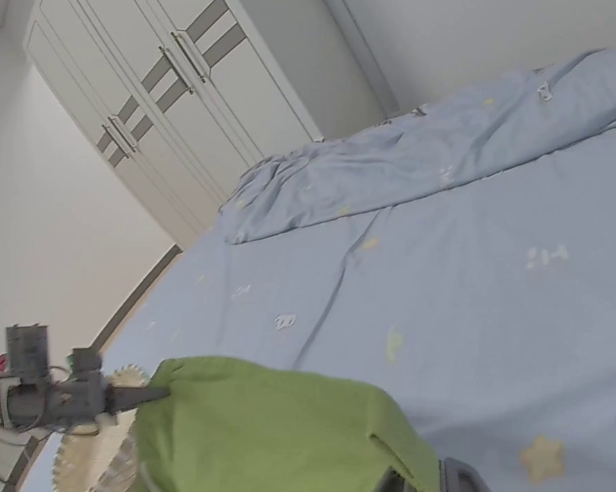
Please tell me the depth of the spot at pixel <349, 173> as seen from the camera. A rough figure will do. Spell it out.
three feet
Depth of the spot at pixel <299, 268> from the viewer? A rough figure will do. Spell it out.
two feet
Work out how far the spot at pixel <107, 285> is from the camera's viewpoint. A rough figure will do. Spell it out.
eleven feet
